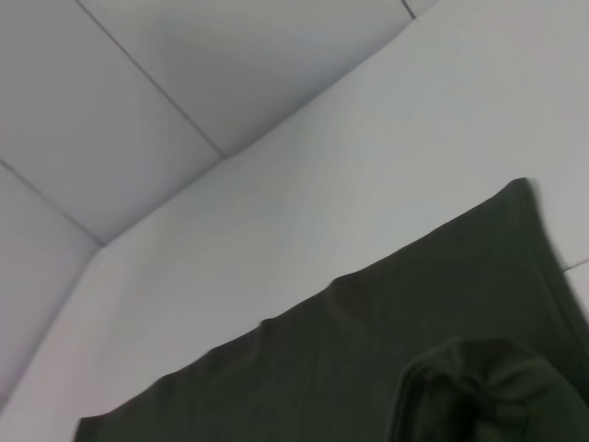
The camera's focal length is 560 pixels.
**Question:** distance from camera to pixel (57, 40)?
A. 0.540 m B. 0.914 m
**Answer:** B.

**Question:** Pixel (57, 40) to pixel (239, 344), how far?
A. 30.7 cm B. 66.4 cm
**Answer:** B.

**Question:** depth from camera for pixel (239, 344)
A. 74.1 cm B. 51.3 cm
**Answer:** B.

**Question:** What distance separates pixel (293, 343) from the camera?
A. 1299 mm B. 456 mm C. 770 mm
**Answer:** B.

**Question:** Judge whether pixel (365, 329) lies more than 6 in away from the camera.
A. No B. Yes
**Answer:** B.

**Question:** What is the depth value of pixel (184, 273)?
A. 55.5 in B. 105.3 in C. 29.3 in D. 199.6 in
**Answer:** C.

